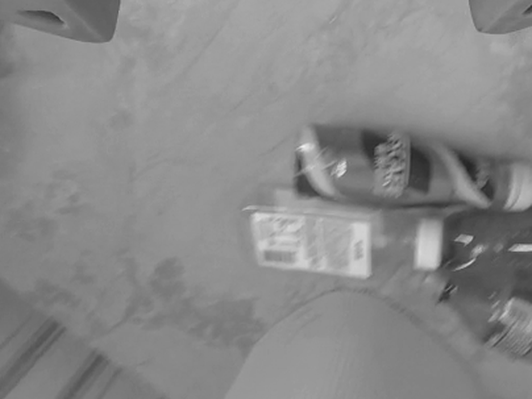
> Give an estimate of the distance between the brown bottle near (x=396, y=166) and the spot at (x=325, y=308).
About 0.169m.
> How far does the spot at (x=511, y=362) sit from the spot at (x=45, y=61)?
About 0.489m.
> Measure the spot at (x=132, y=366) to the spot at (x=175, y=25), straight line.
About 0.438m.
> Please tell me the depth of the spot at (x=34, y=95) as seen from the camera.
About 0.472m.
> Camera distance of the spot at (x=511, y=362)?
About 0.449m.
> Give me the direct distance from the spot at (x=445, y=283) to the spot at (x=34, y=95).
About 0.390m.
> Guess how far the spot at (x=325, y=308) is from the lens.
About 0.448m.
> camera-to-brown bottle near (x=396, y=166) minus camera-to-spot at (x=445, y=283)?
About -0.061m.
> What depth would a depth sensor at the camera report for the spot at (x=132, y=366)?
About 0.650m.
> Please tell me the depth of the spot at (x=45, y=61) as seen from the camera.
About 0.448m.
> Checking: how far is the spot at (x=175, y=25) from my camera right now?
About 0.390m.
